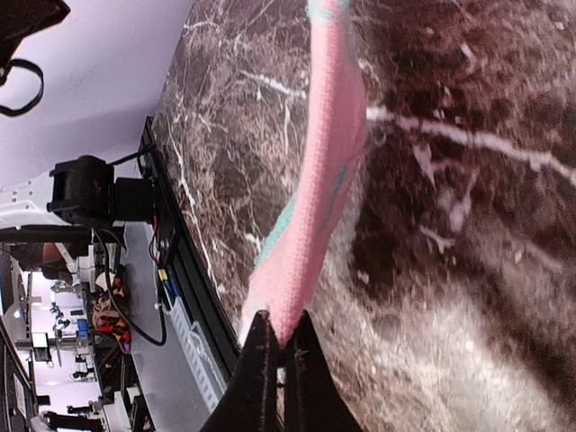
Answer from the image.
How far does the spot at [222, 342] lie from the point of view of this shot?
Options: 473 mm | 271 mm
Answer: 271 mm
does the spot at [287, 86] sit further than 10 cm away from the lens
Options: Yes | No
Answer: Yes
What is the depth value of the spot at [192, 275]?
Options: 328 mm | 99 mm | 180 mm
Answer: 328 mm
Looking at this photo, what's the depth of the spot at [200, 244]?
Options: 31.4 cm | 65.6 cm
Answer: 31.4 cm
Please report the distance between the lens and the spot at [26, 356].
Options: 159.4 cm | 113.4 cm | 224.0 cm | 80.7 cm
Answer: 224.0 cm
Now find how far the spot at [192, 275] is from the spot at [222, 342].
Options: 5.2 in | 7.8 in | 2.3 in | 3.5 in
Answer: 3.5 in
